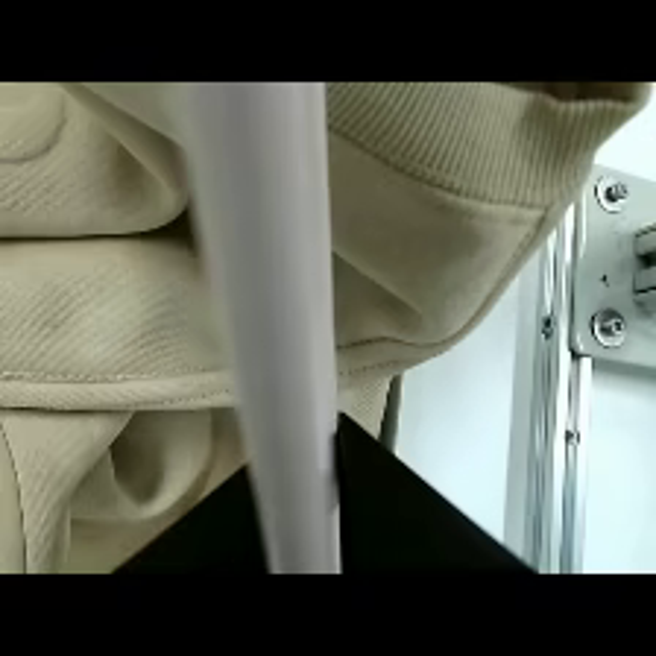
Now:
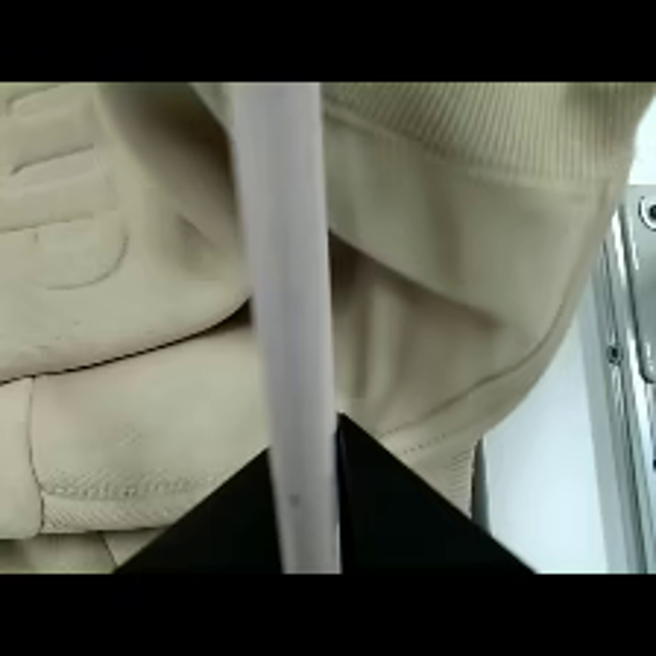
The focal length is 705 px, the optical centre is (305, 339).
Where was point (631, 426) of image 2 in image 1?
[550, 393]
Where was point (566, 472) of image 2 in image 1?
[480, 426]
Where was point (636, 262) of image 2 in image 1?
[584, 238]
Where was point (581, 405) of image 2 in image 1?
[507, 366]
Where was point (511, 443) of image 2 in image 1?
[431, 386]
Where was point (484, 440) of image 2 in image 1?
[406, 378]
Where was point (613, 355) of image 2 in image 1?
[546, 325]
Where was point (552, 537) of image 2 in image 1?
[454, 483]
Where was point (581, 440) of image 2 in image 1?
[500, 399]
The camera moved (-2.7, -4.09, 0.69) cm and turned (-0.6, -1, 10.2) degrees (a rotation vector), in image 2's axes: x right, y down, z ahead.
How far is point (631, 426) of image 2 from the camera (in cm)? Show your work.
Match in image 1: (550, 393)
Lens distortion: small
Corrected for the turn = (550, 393) rotated by (0.6, 1, -10.2) degrees = (569, 340)
Parallax in y = 340 - 426 = -86 px
Pixels from centre = 340 - 339 = 1 px
Depth = (focal length * move down - pixels from centre * move ahead) / parallax = (705 * (-4.09) - 1 * 0.69) / (-86) = (-2883.45 - 0.69) / (-86) = -2884.14 / (-86) = 33.5 cm
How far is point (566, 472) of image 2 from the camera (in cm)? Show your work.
Match in image 1: (480, 426)
Lens distortion: small
Corrected for the turn = (480, 426) rotated by (0.6, 1, -10.2) degrees = (505, 385)
Parallax in y = 385 - 472 = -87 px
Pixels from centre = 385 - 339 = 46 px
Depth = (focal length * move down - pixels from centre * move ahead) / parallax = (705 * (-4.09) - 46 * 0.69) / (-87) = (-2883.45 - 31.74) / (-87) = -2915.19 / (-87) = 33.5 cm
